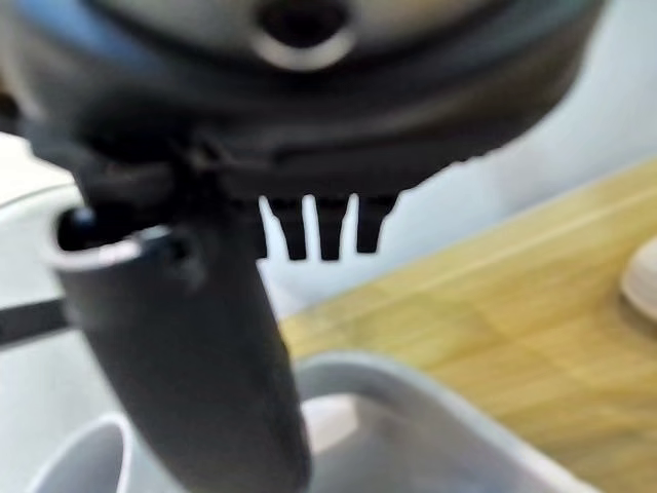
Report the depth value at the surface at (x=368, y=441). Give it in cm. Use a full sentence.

The range from the camera to the surface at (x=368, y=441) is 15.5 centimeters.

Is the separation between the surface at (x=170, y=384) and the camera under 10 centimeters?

Yes.

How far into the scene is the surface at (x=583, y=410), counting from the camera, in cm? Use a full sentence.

The surface at (x=583, y=410) has a depth from the camera of 14.2 centimeters.

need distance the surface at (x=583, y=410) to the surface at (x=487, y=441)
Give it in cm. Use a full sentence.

The distance of the surface at (x=583, y=410) from the surface at (x=487, y=441) is about 6.9 centimeters.

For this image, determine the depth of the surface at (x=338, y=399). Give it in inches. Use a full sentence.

The surface at (x=338, y=399) is at a depth of 6.3 inches.

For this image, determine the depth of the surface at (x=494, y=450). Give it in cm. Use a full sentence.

The surface at (x=494, y=450) has a depth from the camera of 10.9 centimeters.

